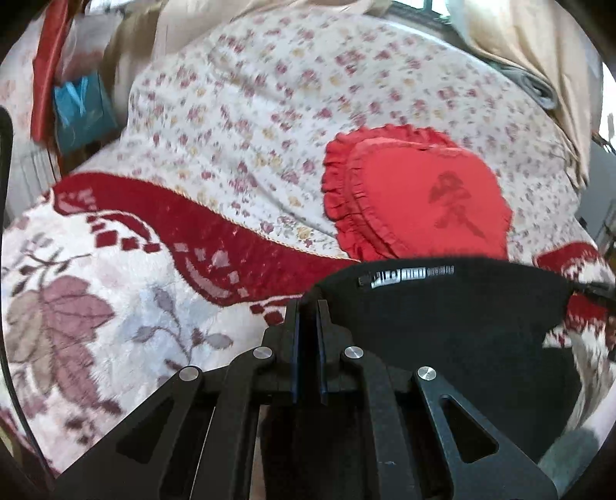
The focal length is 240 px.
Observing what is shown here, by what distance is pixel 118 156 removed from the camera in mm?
407

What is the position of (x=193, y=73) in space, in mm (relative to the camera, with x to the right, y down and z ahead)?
(-264, -426, 400)

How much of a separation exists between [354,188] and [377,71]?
315mm

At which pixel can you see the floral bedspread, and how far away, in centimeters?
[270, 96], 44.4 centimeters

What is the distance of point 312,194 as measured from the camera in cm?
44.9

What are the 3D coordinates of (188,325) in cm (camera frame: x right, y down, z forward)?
(-13.2, 8.4, 23.9)

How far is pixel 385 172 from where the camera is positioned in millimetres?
365

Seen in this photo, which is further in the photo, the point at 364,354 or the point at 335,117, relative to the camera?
the point at 335,117

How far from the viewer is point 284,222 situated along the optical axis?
42.3 centimetres

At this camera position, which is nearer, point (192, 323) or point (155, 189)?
point (192, 323)

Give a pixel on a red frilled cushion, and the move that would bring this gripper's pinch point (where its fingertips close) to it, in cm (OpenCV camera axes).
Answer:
(420, 192), offset (18.8, -13.1, 21.4)

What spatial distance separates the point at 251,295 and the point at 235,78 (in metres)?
0.475

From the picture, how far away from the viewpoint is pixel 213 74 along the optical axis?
41.2cm

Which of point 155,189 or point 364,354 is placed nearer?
point 364,354

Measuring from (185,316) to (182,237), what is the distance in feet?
0.337

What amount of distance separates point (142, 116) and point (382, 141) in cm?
57.7

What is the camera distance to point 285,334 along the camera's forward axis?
0.093 metres

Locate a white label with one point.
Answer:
(404, 275)

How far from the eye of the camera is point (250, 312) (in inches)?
11.09

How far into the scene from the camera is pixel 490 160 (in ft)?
1.529

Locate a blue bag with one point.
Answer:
(83, 112)
